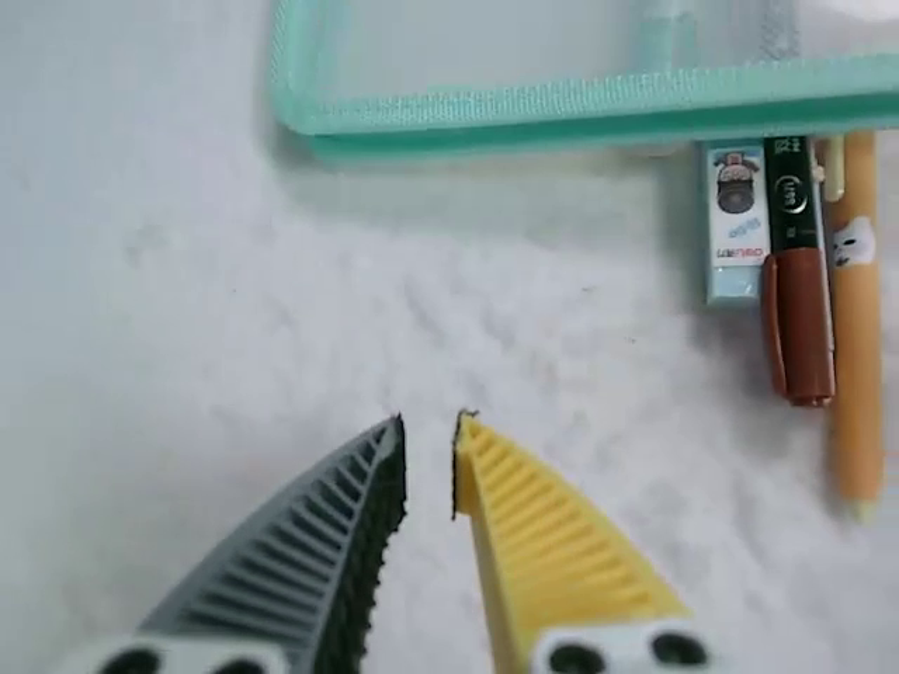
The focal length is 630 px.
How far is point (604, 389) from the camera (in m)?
0.188
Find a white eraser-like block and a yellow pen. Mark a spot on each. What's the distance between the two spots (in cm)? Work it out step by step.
White eraser-like block: pixel (733, 223), depth ≈ 17.7 cm
Yellow pen: pixel (857, 350), depth ≈ 17.2 cm
Offset in the image plane ≈ 4.7 cm
Depth offset = 17.7 - 17.2 = 0.5 cm
Distance = √(offset in the image plane² + depth offset²) = √(4.7² + 0.5²) = 4.7 cm
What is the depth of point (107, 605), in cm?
20.1
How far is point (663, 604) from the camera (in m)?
0.086
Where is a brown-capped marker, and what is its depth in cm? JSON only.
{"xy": [797, 308], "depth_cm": 16.4}
